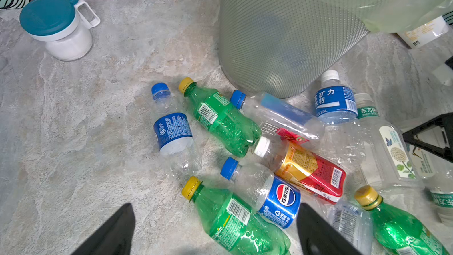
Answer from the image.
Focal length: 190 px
distance gripper fingertips→the blue cap at pixel x=229, y=166?

20.9 cm

Still short of the green yellow-capped bottle at pixel x=401, y=233 after the jaws advance 20 cm straight ahead? True or false?

false

Say whether I should move up or down, in my camera's view, to point at the green yellow-capped bottle at pixel x=401, y=233.

down

How much lateral travel brings the tool tip in line with the green yellow-capped bottle at pixel x=401, y=233?

right by 25.7 cm

